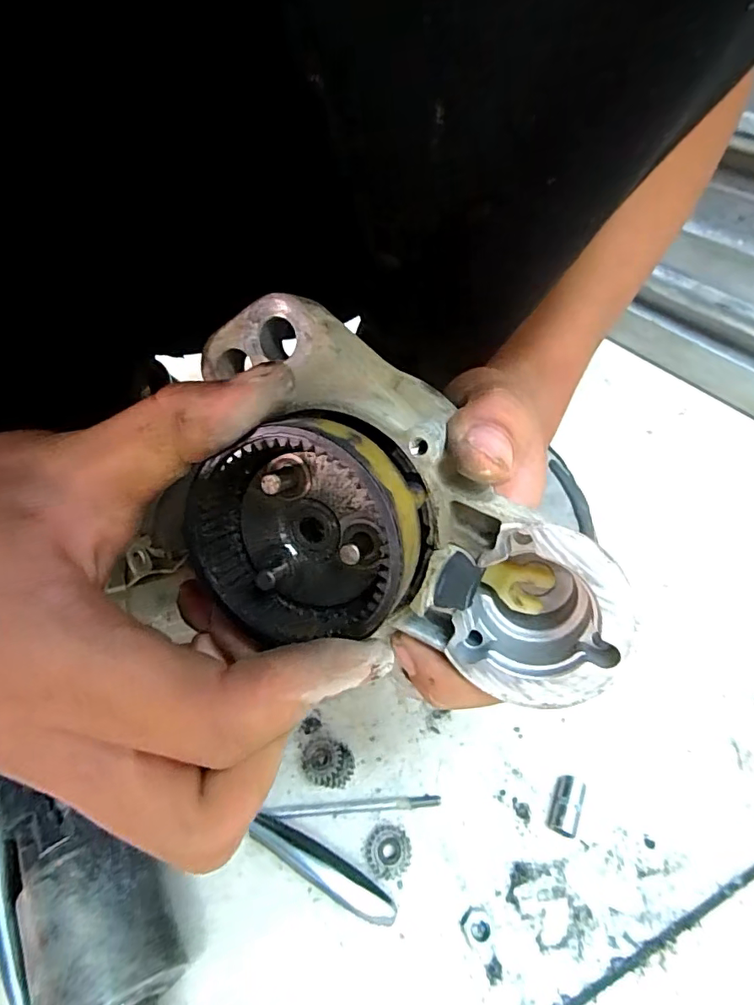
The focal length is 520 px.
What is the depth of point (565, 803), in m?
0.251
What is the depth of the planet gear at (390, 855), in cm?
24.8
